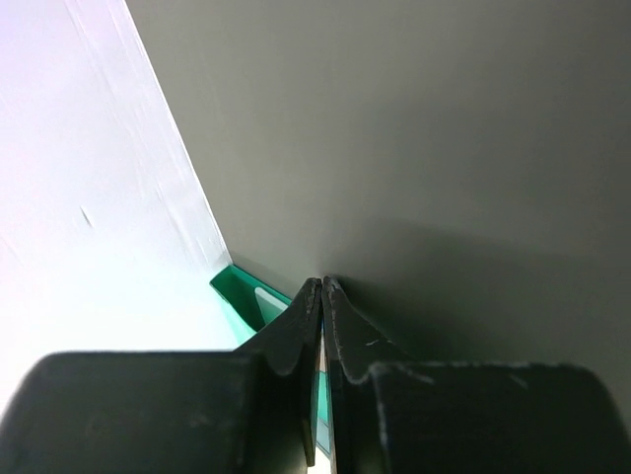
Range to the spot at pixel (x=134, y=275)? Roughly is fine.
22 centimeters
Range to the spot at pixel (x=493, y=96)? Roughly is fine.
7 centimeters
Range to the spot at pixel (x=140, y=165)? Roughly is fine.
21 centimeters
